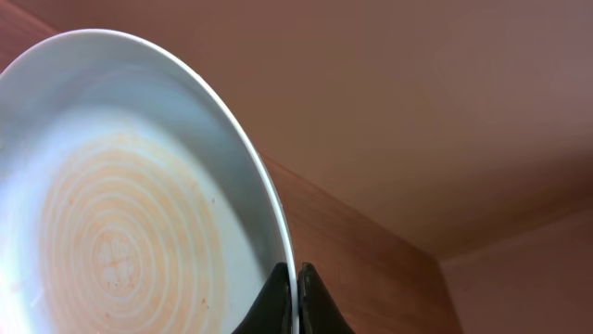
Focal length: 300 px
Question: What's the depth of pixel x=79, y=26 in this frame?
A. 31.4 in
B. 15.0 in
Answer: B.

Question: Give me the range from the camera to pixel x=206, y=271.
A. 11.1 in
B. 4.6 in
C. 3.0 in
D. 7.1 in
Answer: B.

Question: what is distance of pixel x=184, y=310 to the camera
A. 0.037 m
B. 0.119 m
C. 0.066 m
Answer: B.

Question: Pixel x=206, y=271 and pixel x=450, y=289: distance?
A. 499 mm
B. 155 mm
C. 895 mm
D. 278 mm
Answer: C.

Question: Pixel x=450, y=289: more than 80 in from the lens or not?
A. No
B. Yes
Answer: A.

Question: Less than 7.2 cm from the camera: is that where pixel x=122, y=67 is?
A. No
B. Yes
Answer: A.

